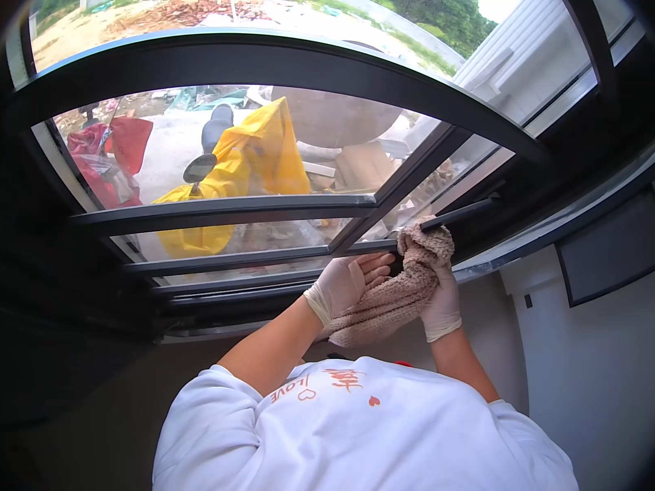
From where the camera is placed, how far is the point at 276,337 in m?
0.319

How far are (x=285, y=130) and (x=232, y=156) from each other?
0.248m

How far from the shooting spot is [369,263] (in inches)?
16.88

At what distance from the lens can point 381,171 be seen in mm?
1890

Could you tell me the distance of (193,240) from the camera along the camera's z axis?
30.23 inches

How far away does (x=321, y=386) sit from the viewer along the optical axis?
20.9 centimetres

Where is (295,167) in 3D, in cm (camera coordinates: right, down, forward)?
(-16.6, -39.9, 124.1)

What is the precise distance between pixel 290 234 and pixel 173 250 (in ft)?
2.047

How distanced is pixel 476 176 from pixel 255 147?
0.887m

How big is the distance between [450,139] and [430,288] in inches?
9.38

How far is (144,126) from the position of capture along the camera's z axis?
36.56 inches

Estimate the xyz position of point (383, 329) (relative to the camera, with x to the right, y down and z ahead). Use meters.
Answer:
(0.089, 0.132, 0.376)

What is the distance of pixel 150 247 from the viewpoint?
1.649 meters

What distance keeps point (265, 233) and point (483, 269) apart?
1.676m

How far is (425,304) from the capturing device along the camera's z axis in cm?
34.0

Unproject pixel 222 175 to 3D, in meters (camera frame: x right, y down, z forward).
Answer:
(-0.402, -0.266, 0.874)

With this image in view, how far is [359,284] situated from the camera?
0.415m
